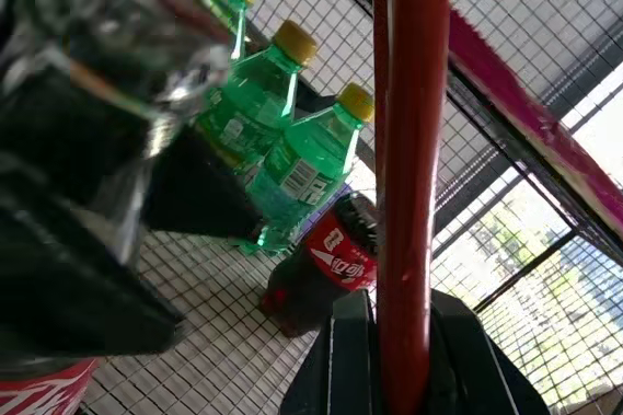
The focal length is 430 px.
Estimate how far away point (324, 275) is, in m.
0.281
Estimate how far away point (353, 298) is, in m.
0.087
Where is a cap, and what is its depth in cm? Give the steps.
Pixel: (298, 44)
Endpoints: (279, 28), (312, 57)
Size in the image = √((312 − 279)² + (57 − 28)²) = 44 px
Physical size ≈ 2.8 cm
Depth = focal length × physical size / size in the image = 430 × 2.8 / 44 = 27.4 cm
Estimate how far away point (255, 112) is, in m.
0.299
